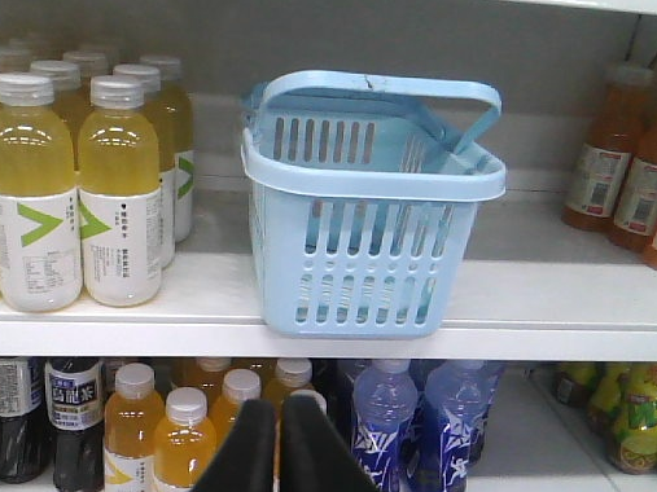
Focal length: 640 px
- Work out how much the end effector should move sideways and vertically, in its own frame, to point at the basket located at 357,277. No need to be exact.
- 7 cm to the right / 11 cm down
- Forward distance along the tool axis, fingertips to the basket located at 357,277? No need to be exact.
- 36 cm
